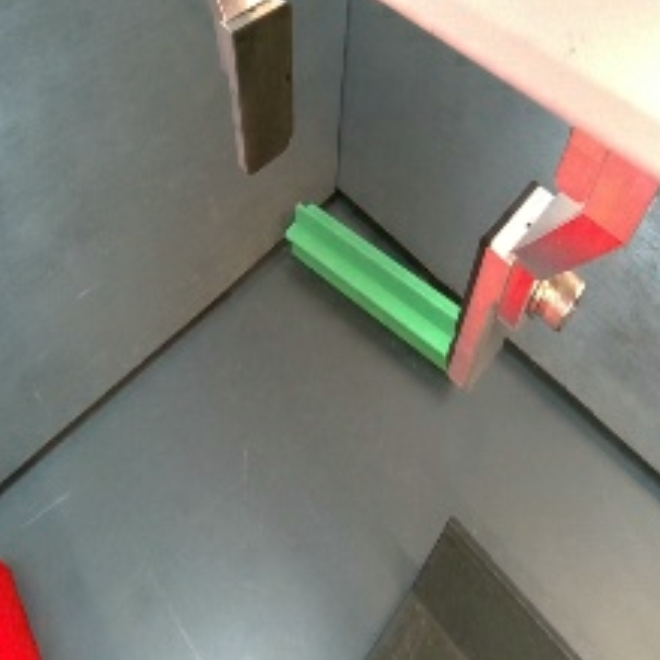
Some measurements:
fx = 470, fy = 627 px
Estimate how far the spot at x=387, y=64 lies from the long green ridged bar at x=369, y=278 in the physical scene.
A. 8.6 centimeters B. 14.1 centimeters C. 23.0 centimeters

B. 14.1 centimeters

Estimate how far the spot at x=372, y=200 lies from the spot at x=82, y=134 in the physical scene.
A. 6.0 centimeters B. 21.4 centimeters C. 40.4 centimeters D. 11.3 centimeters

B. 21.4 centimeters

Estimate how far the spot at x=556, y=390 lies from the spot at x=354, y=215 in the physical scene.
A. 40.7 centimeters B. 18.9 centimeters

B. 18.9 centimeters

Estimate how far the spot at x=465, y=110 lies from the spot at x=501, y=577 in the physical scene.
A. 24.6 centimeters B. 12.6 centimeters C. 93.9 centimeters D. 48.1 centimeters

A. 24.6 centimeters

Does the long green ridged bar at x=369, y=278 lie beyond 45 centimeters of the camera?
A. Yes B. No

B. No

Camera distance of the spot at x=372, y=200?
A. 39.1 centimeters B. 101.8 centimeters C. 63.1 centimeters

A. 39.1 centimeters

